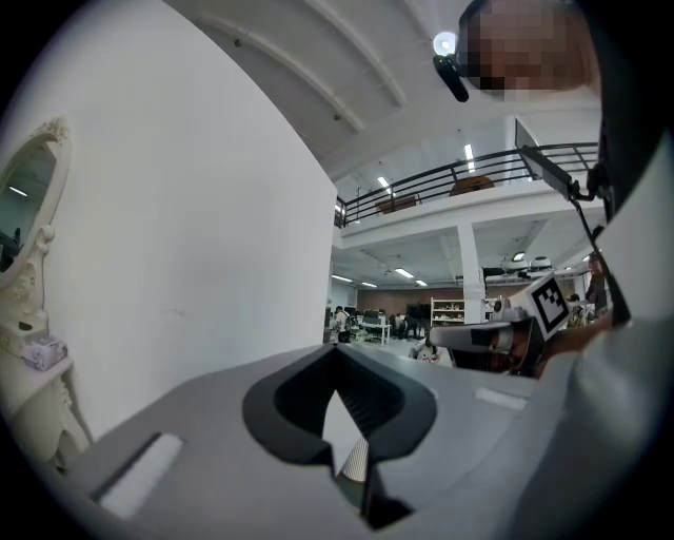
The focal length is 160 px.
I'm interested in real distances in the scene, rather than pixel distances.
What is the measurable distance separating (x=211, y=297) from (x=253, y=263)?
0.242 m

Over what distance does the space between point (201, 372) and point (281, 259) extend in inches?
25.15

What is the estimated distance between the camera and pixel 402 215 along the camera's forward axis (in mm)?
2574

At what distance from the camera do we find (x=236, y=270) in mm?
634

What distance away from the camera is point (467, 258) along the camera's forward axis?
6.047 ft

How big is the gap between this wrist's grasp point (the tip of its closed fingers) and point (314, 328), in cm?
87.9

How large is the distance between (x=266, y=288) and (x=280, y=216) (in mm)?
396

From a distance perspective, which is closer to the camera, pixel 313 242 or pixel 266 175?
pixel 266 175

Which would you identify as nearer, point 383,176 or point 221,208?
point 221,208

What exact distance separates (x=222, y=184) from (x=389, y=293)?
646.7 cm

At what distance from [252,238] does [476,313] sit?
8.297 feet

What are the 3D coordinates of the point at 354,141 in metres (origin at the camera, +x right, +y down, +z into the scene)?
(0.631, -4.126, 4.286)

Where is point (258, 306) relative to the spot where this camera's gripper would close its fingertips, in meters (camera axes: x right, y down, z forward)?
(-0.364, 0.118, 0.582)

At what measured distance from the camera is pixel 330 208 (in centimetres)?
114.2

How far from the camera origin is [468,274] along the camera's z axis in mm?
1801

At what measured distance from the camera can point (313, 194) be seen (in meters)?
1.026

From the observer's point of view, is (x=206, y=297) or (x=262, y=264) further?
(x=262, y=264)

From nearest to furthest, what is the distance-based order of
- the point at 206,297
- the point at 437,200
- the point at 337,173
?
the point at 206,297
the point at 437,200
the point at 337,173

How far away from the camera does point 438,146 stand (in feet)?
12.622

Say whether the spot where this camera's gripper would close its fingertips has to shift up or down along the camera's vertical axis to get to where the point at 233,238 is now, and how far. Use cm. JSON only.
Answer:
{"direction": "up", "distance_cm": 19.2}

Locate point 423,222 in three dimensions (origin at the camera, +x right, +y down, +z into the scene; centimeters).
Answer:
(146.8, -79.0, 236.1)

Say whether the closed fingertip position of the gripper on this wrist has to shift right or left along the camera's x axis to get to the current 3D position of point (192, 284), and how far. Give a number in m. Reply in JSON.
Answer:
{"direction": "left", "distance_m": 0.561}

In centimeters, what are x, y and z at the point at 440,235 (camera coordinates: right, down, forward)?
(202.7, -65.4, 267.9)

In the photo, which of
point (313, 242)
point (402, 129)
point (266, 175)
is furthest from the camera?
point (402, 129)

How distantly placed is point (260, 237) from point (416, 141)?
14.740ft

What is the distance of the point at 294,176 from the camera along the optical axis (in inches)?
35.92

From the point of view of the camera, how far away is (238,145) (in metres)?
0.640
